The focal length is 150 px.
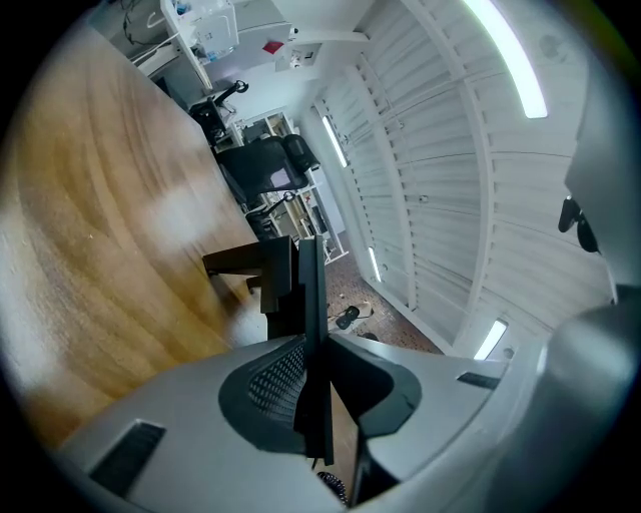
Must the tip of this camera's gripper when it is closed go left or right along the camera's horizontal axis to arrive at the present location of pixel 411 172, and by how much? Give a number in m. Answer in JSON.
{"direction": "right", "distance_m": 1.438}

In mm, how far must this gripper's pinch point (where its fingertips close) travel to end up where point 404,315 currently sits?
4344

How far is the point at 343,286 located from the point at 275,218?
3.268 meters

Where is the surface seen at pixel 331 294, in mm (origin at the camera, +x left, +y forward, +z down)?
(-369, 5149, 1434)

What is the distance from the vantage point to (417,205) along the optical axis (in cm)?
227.3

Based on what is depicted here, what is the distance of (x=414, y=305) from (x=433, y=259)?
5.680ft

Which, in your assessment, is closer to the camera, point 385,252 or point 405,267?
point 405,267

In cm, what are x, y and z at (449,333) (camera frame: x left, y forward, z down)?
(-294.5, 258.9, 183.8)

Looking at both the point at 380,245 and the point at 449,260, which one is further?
the point at 380,245

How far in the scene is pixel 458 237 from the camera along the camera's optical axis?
5.802 ft

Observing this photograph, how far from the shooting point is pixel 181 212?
11.7cm

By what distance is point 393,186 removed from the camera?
2370 mm

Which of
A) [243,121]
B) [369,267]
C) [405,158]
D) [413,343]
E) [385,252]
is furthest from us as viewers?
[369,267]

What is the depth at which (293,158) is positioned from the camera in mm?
900

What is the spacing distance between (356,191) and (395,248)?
181.5cm

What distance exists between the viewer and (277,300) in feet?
0.362

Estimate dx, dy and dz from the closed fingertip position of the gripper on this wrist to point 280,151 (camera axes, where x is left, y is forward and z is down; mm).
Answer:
(268, 760, -721)

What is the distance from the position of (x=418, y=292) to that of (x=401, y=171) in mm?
2786

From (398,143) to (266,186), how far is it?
234.5 cm

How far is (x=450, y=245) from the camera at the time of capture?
1969 millimetres

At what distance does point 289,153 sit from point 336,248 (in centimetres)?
355.8

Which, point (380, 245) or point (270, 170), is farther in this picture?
point (380, 245)

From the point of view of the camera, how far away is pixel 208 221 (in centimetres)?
16.9

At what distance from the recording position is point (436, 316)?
9.533 ft

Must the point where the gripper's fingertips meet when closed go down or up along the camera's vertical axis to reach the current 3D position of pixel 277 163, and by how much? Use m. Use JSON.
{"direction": "up", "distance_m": 0.616}

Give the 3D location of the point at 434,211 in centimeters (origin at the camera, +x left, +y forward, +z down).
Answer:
(-178.2, 199.8, -64.6)

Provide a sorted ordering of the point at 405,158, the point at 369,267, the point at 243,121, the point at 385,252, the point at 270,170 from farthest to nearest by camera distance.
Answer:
the point at 369,267 → the point at 385,252 → the point at 243,121 → the point at 405,158 → the point at 270,170
